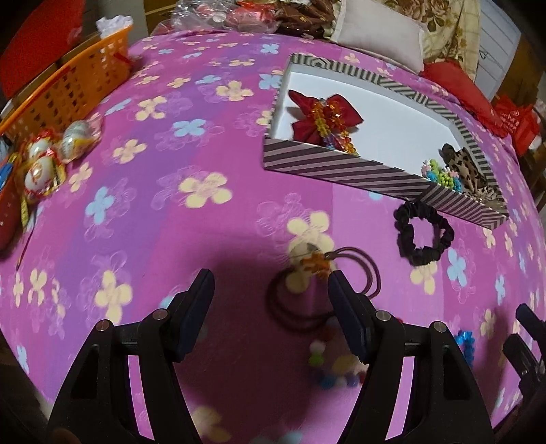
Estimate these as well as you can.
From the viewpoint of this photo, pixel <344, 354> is 11.3 cm away.
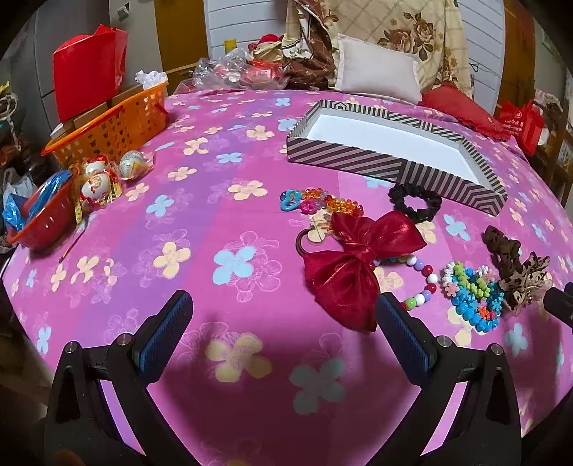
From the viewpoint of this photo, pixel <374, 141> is 33.2 cm away.
